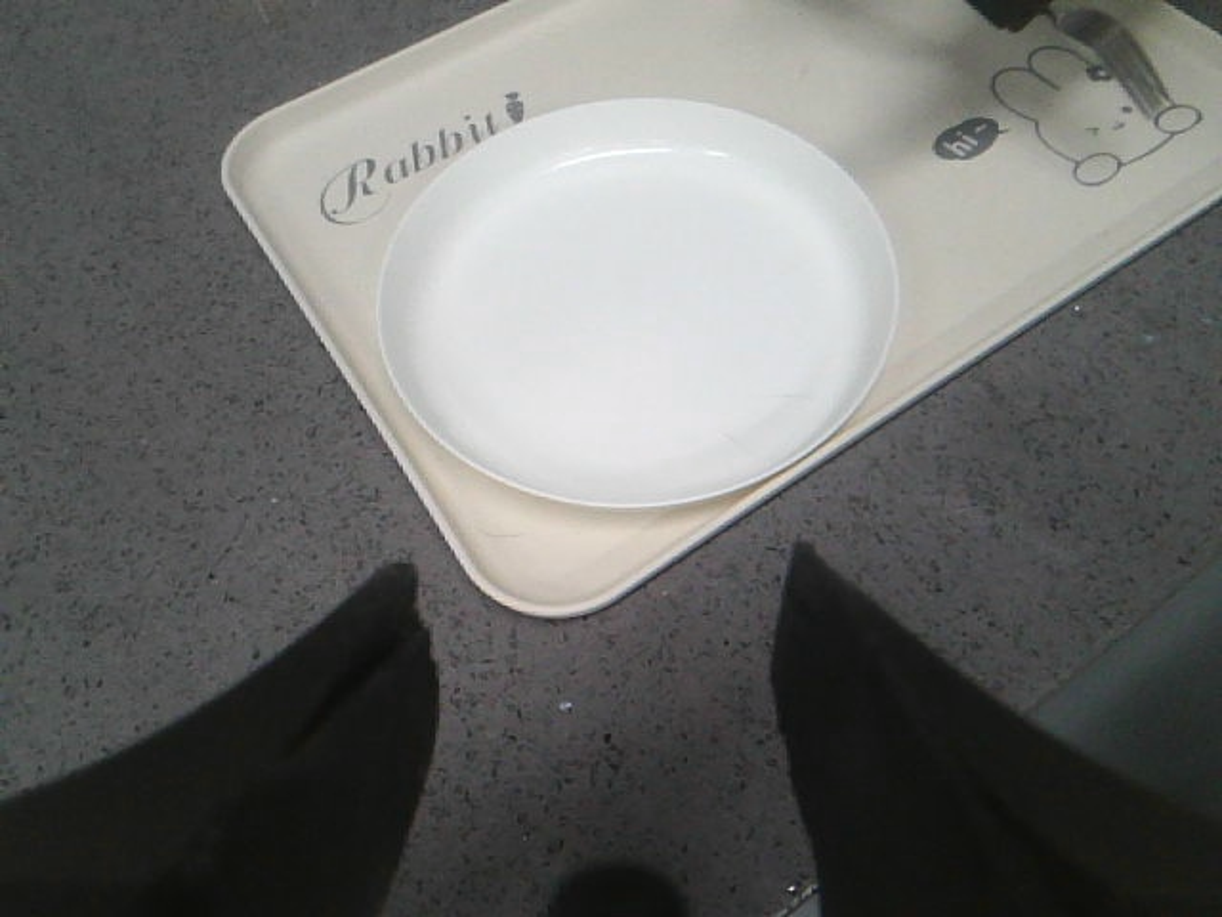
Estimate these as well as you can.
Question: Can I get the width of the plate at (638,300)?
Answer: approximately 18.3 cm

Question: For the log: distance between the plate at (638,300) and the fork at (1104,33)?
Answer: approximately 22.9 cm

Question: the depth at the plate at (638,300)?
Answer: approximately 35.1 cm

